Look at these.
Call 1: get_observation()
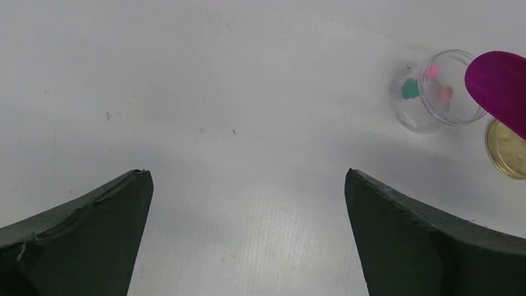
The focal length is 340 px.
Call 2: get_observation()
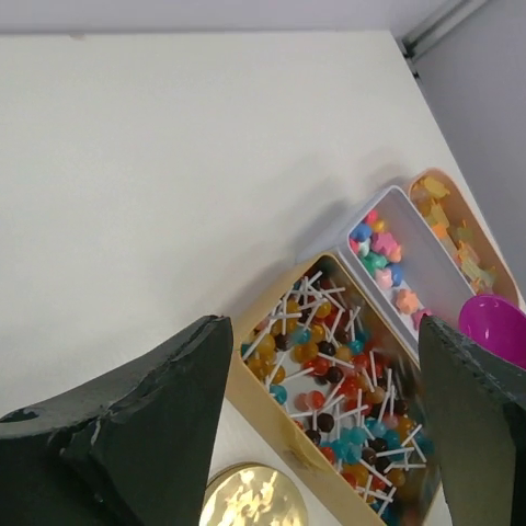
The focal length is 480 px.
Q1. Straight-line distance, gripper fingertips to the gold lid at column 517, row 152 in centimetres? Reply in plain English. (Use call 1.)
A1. My estimate: 41.3 cm.

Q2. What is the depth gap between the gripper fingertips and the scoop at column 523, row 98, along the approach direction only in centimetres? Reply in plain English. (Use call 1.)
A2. That'd be 13.3 cm.

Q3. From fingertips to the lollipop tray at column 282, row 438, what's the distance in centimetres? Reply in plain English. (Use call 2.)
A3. 19.1 cm away.

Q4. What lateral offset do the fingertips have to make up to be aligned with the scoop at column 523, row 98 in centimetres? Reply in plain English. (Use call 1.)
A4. 24.3 cm to the right or so.

